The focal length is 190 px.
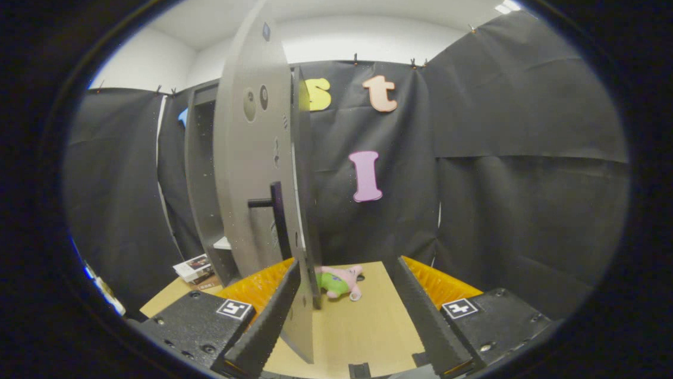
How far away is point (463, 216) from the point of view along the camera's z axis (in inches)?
31.32

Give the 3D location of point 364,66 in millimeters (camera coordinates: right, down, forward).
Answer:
(163, -876, 942)

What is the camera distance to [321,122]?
1001 mm

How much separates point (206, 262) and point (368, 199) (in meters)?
0.963

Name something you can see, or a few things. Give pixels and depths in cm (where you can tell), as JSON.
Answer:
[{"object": "door", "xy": [255, 166]}, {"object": "table", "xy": [361, 327], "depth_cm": 47.9}, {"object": "cabinet", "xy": [201, 172], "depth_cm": 54.8}, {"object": "plush toy", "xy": [339, 282], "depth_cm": 64.9}]

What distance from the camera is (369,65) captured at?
93.7 cm

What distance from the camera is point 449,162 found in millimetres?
878

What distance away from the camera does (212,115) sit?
0.577m

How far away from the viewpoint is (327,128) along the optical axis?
1007mm

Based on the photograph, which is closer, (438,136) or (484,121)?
(484,121)

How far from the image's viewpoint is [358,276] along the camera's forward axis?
2.702 ft

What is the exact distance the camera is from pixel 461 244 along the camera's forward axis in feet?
2.619

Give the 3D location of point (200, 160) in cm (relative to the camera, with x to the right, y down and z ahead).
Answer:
(-48.2, -11.3, 53.9)

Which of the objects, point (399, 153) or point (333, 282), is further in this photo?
point (399, 153)

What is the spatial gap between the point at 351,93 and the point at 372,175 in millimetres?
565

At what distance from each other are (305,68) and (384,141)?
73.3cm

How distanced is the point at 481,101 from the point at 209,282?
1.559m
